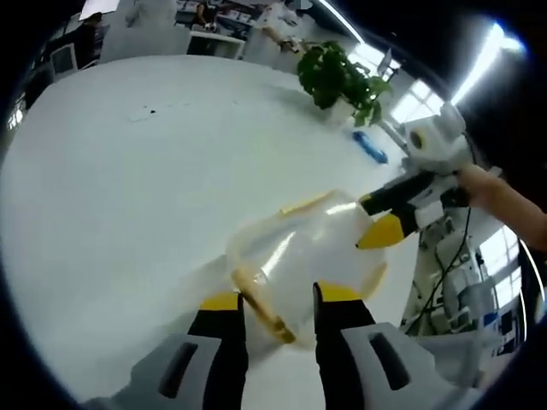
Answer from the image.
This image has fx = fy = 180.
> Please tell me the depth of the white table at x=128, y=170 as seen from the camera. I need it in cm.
17.6
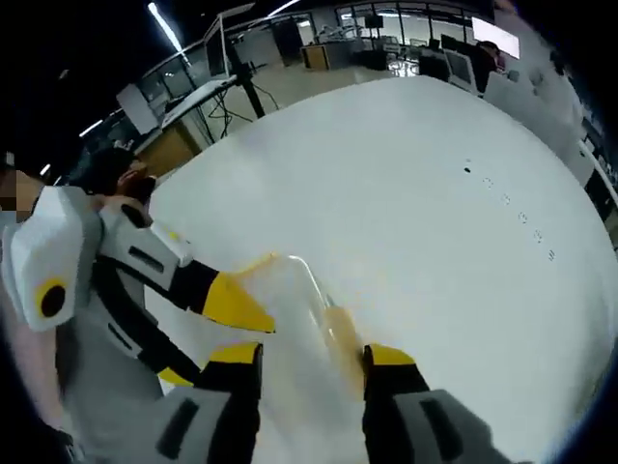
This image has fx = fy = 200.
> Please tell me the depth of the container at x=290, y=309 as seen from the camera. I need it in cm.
20.9
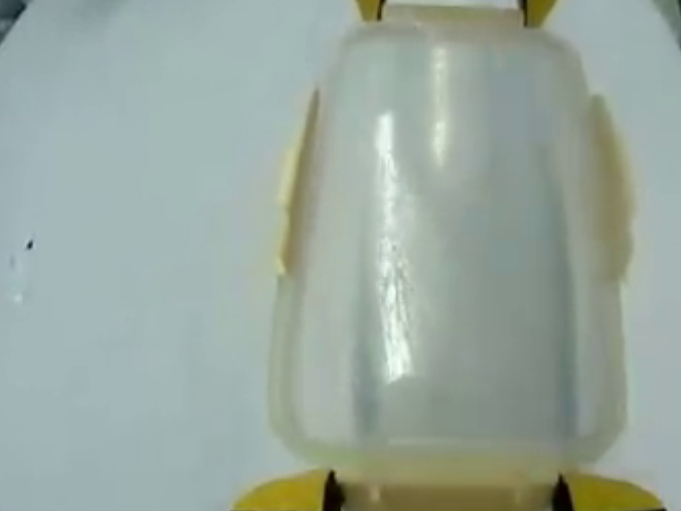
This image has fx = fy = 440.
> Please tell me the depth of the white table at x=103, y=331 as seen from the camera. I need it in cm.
28.4
